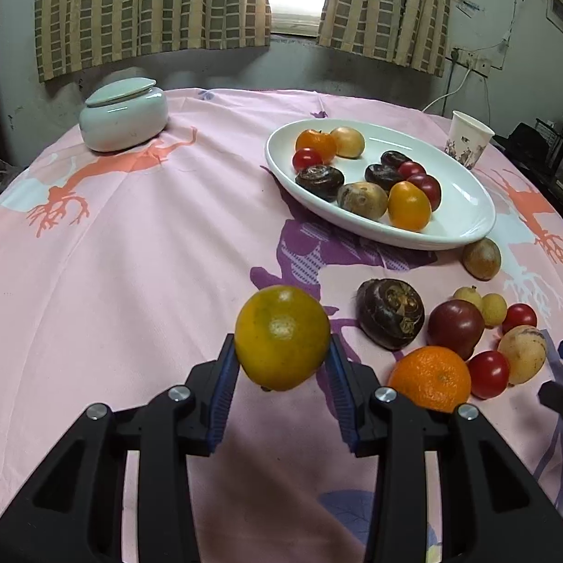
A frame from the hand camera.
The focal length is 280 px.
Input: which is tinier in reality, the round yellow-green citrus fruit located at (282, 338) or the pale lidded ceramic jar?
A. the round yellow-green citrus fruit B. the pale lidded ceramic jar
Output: A
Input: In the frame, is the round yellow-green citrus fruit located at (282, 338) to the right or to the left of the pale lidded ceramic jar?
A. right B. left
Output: A
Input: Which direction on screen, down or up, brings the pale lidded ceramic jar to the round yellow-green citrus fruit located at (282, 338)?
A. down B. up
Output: A
